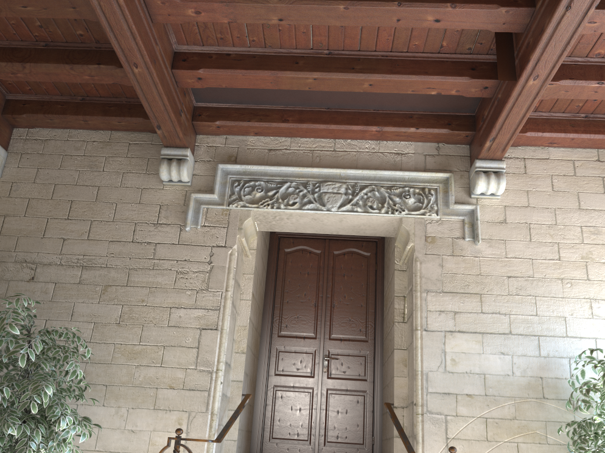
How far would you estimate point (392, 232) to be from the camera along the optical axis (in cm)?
418

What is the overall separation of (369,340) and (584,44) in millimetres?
2780

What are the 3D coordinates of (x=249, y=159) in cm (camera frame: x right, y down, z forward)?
(-40, -51, 414)

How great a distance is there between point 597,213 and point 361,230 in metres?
1.69

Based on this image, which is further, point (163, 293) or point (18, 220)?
point (18, 220)

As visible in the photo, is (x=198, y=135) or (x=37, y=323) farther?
(x=198, y=135)

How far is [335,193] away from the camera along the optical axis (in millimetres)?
3970

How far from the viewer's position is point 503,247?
3.79 m

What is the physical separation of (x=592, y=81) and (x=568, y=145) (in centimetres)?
73

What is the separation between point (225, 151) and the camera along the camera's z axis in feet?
13.7

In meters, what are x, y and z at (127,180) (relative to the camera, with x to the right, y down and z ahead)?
(-1.32, -0.35, 4.11)

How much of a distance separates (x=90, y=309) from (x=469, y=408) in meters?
2.62

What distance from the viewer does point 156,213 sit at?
399 centimetres

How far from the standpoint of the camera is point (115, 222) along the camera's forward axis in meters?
3.97

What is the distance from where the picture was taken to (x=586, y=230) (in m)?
3.82

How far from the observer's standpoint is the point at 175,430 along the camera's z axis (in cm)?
309

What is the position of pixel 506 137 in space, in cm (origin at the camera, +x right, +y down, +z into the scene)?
(135, -59, 359)

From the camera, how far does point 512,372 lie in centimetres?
345

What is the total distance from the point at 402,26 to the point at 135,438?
2963 mm

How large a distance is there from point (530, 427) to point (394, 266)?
149 centimetres

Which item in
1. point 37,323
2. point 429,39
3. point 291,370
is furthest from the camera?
point 291,370

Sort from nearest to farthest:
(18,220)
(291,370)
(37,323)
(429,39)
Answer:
(429,39), (37,323), (18,220), (291,370)

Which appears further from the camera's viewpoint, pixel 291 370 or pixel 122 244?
pixel 291 370
